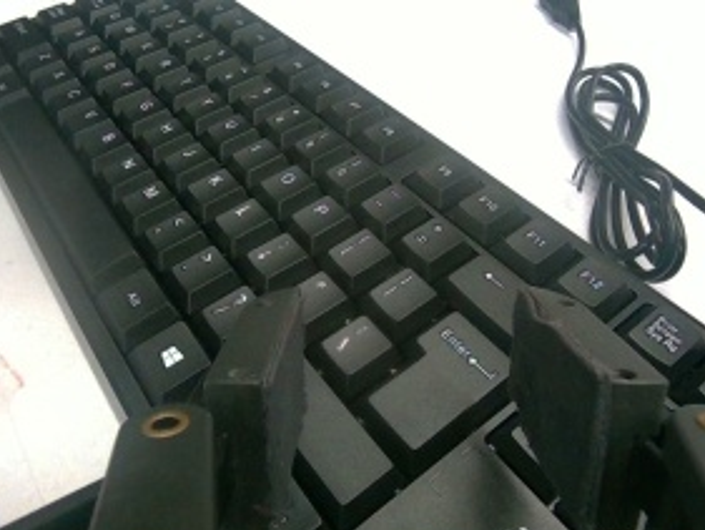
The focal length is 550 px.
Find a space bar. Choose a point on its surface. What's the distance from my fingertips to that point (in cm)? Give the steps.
Where the fingertips would meet: at (403, 332), depth ≈ 11.2 cm
Space bar: at (104, 257), depth ≈ 16.0 cm
Ahead = object depth - fingertip depth = 16.0 - 11.2 = 4.8 cm
Right of the fingertips ≈ -8.4 cm
Down from the fingertips ≈ -1.9 cm
Total distance = √(ahead² + right² + down²) = √(4.8² + (-8.4)² + (-1.9)²) = 9.9 cm
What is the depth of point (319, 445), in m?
0.12
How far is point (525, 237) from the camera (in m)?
0.15
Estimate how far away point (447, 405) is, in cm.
12.4
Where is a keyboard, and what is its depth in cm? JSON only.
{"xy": [222, 179], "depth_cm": 17.6}
